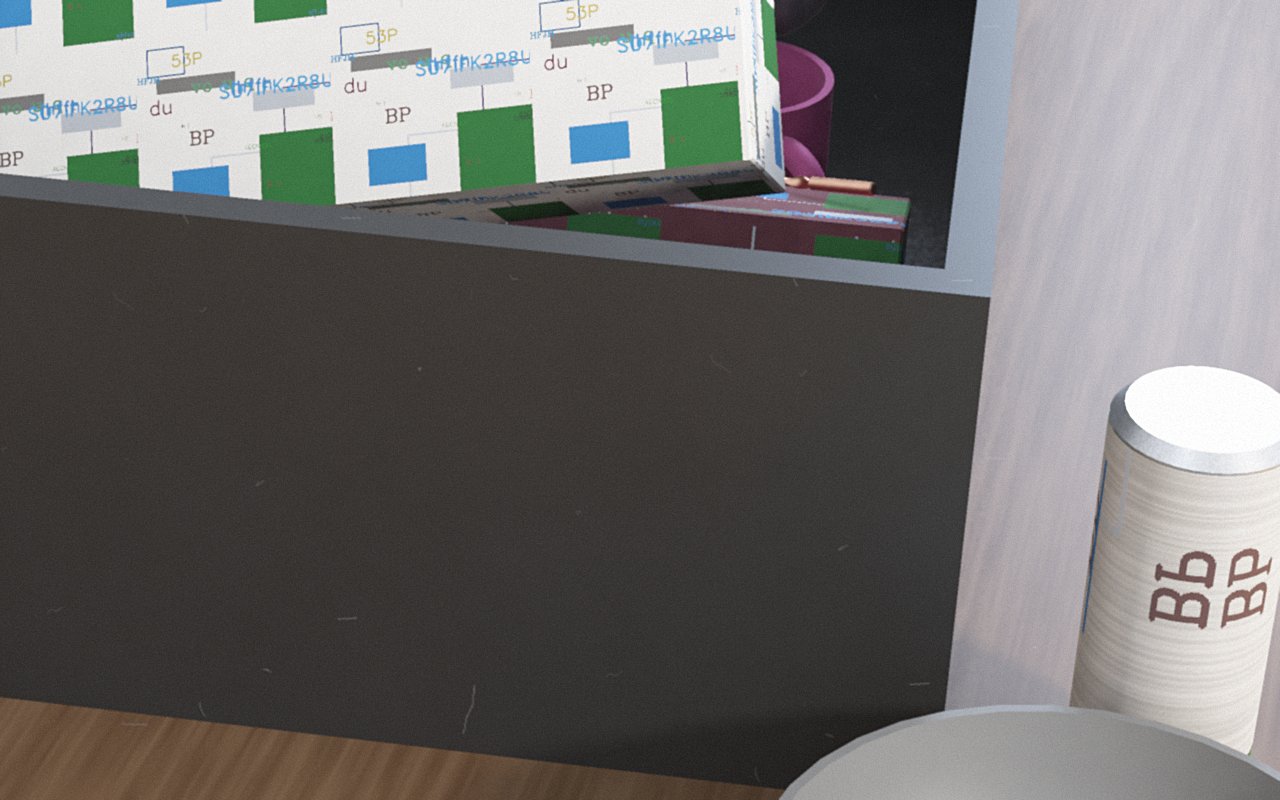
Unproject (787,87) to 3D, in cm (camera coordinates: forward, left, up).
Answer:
(121.1, -5.5, 11.6)

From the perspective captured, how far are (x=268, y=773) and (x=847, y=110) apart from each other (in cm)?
48.8

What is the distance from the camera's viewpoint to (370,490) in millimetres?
917

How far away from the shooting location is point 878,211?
1088 millimetres

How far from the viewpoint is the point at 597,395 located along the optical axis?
35.06 inches

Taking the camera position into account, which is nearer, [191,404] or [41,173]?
[191,404]

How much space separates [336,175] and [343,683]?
16.4 centimetres

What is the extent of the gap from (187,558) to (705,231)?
0.220 m

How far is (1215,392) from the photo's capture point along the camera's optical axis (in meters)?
0.892

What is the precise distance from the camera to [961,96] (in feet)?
4.427

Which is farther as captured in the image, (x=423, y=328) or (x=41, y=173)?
(x=41, y=173)

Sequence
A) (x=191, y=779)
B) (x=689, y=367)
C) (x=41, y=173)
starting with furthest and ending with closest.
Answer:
(x=41, y=173) > (x=191, y=779) > (x=689, y=367)

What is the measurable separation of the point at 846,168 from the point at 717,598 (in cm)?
40.2

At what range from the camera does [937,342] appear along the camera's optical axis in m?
0.867

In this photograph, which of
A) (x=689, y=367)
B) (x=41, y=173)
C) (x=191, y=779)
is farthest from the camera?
(x=41, y=173)

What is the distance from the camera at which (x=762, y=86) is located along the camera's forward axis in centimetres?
100.9

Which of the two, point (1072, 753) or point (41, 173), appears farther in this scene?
point (41, 173)

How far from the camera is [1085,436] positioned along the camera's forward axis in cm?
112.7

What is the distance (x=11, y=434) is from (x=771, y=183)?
0.251m

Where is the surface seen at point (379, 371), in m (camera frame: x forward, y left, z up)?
(0.896, 0.072, 0.008)

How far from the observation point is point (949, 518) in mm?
895

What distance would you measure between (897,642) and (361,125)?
0.240m

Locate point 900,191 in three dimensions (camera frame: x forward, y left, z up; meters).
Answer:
(1.273, -0.102, 0.082)
